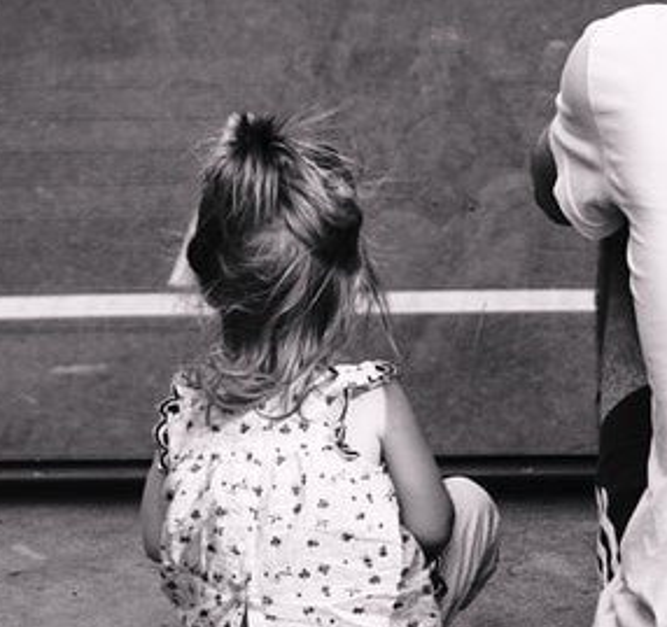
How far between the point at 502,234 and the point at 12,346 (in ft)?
4.64

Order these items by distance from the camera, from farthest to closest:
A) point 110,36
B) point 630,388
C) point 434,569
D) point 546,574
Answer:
1. point 110,36
2. point 546,574
3. point 434,569
4. point 630,388

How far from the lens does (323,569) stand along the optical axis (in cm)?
343

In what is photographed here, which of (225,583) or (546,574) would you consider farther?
(546,574)

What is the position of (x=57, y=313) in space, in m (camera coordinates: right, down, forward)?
(-0.71, 0.00, 6.17)

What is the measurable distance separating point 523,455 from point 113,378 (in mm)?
1183

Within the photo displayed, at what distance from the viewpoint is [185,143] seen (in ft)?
23.6

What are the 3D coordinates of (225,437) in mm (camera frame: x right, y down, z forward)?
(-154, 176, 3418)

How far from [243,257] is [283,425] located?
0.26 m

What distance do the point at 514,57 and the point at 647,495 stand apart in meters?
5.17

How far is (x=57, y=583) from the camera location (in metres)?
4.53

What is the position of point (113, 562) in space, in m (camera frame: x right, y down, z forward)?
(-0.42, 0.48, 4.61)

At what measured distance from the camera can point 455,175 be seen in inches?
270

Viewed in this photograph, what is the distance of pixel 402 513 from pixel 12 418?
7.25 ft

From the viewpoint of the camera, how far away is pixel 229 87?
7.57 meters

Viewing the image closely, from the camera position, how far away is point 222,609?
3462mm

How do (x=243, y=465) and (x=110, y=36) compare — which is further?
(x=110, y=36)

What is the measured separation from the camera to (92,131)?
7335mm

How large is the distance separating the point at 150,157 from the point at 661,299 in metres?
4.62

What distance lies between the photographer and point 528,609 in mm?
4275

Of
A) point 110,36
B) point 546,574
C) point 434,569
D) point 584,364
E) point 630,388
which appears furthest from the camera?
point 110,36

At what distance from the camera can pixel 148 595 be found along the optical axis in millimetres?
4438

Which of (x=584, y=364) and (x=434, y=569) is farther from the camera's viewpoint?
(x=584, y=364)
